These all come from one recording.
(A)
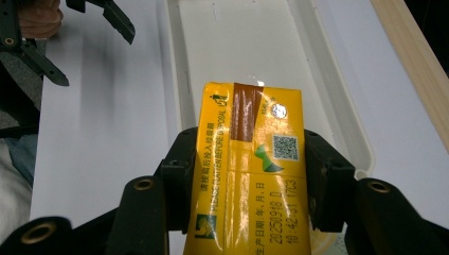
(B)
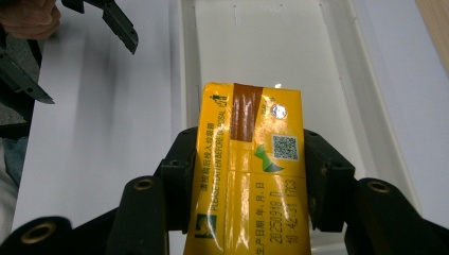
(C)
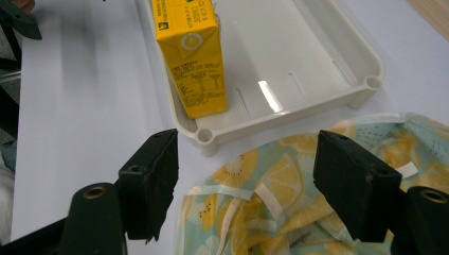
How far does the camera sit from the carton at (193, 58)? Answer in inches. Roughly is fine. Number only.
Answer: 7
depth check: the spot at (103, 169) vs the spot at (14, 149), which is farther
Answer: spot at (14, 149)
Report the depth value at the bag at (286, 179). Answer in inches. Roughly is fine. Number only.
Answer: 6
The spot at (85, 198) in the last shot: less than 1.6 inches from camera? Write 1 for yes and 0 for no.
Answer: 0
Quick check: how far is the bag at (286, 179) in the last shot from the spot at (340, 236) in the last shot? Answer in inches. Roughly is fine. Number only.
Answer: 3
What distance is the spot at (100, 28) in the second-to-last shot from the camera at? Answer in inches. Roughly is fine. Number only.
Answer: 11
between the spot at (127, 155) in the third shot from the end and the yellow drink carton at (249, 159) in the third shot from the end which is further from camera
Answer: spot at (127, 155) in the third shot from the end
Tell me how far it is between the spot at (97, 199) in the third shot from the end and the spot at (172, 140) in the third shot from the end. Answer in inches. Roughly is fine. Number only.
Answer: 4
